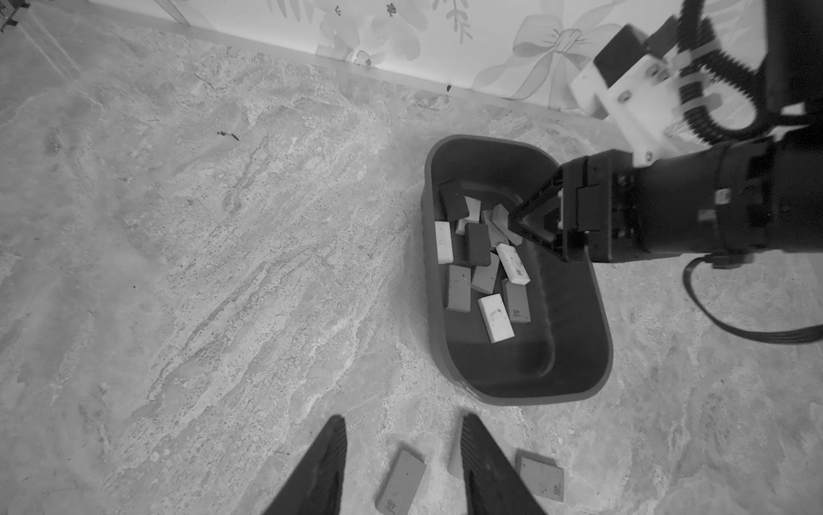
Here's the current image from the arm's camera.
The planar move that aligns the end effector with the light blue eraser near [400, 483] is 0.004 metres left and 0.169 metres down.
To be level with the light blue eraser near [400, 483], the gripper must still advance 0.071 metres.
